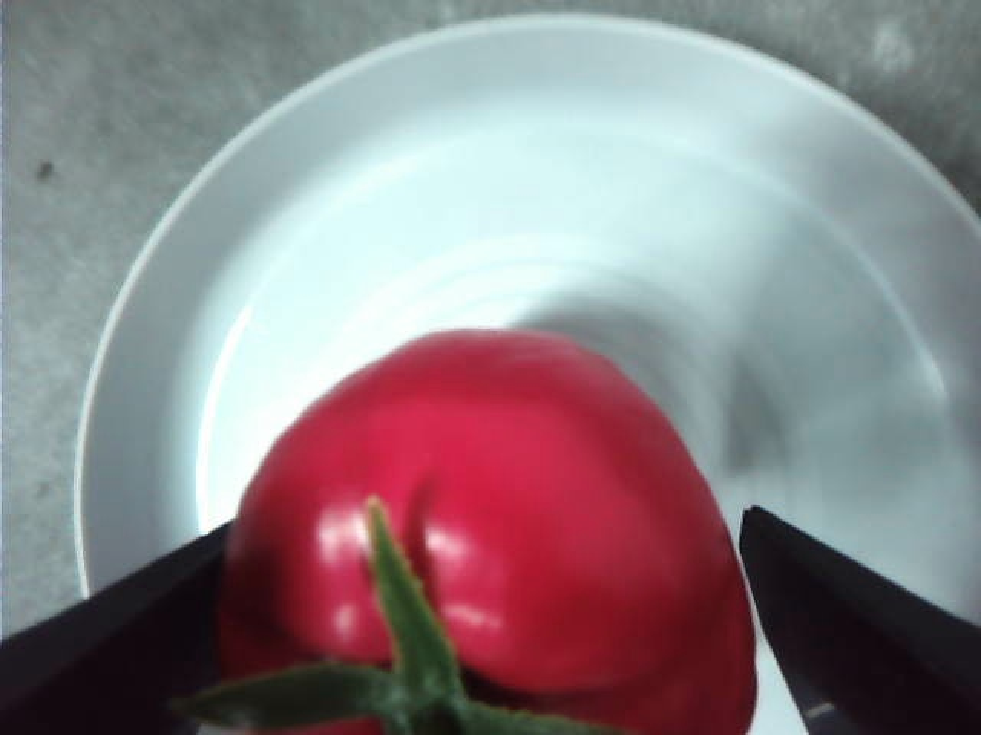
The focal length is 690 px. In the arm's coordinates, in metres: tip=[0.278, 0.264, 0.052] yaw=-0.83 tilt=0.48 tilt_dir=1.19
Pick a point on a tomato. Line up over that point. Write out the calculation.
Tomato: pixel (491, 506)
Going straight down, the gripper lands at: (508, 531)
Gap right in the picture ~ 0.008 m, ignoring height (the point only appears left of the landing spot because of the viewpoint)
Gap up in the picture ~ 0.012 m
Picture right, in the arm's axes = (cos(yaw), sin(yaw)) = (cos(-0.83), sin(-0.83)) = (0.675, -0.738)
Picture up, in the arm's axes = (-sin(yaw), cos(yaw)) = (0.738, 0.675)
Move = gap right * picture right + gap up * picture up = 0.008 * (0.675, -0.738) + 0.012 * (0.738, 0.675) = (0.014, 0.002) m
Target = tip + move = (0.278, 0.264) + (0.014, 0.002) = (0.292, 0.266) m
Distance to move = sqrt(0.014**2 + 0.002**2) = 0.014 m
Lined up before moving (within 0.02 m)? 0.014 < 0.02, so yes
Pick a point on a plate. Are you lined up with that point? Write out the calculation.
Plate: pixel (152, 383)
Going straight down, the gripper lands at: (508, 531)
Gap right in the picture ~ -0.081 m
Gap up in the picture ~ 0.027 m
Picture right, in the arm's axes = (cos(yaw), sin(yaw)) = (cos(-0.83), sin(-0.83)) = (0.675, -0.738)
Picture up, in the arm's axes = (-sin(yaw), cos(yaw)) = (0.738, 0.675)
Move = gap right * picture right + gap up * picture up = -0.081 * (0.675, -0.738) + 0.027 * (0.738, 0.675) = (-0.035, 0.078) m
Target = tip + move = (0.278, 0.264) + (-0.035, 0.078) = (0.243, 0.342) m
Distance to move = sqrt((-0.035)**2 + 0.078**2) = 0.085 m
Lined up (within 0.02 m)? 0.085 >= 0.02, so no
